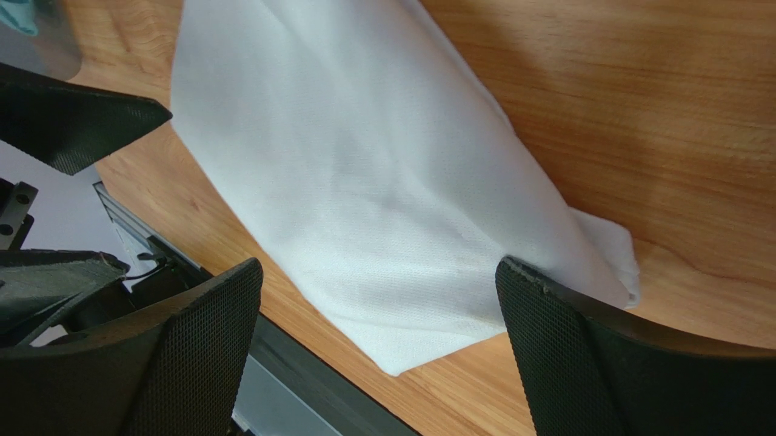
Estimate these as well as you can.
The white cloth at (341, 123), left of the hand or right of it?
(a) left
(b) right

(a) left

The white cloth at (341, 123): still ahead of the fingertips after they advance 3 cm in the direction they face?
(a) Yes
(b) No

(a) Yes

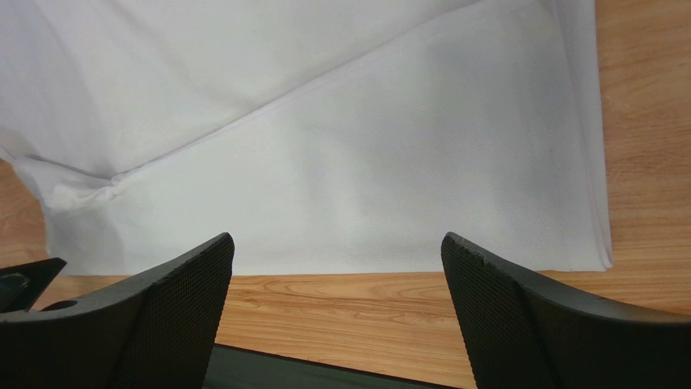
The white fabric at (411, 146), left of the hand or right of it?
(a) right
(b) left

(a) right

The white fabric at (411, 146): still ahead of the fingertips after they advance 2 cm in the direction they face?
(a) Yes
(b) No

(a) Yes

